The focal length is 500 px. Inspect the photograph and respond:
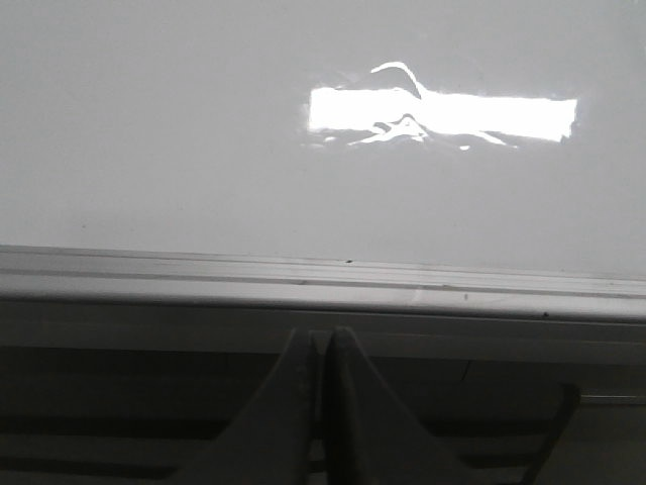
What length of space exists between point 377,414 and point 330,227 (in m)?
0.140

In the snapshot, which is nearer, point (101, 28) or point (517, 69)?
point (101, 28)

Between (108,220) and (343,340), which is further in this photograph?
(108,220)

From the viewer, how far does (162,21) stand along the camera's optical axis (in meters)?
0.223

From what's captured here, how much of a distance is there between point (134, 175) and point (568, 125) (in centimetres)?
19.9

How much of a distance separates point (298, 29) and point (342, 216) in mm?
89

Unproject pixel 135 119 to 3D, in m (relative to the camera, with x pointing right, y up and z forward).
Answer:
(-0.080, 0.044, 0.214)

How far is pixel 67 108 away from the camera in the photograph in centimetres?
21.1

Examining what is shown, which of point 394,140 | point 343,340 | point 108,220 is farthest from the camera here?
point 394,140

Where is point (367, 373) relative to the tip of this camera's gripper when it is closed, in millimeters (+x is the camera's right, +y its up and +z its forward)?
(9, 5, -25)

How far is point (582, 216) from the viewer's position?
0.753 ft

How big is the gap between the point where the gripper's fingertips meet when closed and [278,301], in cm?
8.7

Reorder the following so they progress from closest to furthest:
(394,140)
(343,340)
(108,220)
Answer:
(343,340), (108,220), (394,140)

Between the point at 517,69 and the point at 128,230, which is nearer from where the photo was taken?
the point at 128,230

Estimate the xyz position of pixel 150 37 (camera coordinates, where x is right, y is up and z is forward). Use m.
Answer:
(-0.076, 0.081, 0.221)

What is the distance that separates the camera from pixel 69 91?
213mm

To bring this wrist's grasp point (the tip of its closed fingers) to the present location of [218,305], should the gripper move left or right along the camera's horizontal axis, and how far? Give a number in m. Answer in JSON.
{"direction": "left", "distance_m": 0.041}

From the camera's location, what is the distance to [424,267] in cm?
21.6

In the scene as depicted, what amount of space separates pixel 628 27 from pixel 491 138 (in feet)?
0.321

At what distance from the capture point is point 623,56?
24.9cm

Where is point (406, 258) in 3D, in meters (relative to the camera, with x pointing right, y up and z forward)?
(0.036, -0.016, 0.216)

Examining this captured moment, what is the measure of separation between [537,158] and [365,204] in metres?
0.085

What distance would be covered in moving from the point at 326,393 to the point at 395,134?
145 millimetres

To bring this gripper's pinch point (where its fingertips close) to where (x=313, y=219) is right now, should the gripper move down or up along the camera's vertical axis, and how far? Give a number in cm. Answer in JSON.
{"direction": "up", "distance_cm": 3.4}

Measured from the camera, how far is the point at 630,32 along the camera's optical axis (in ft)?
0.827

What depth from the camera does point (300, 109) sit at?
0.733ft

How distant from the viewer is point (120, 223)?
205mm
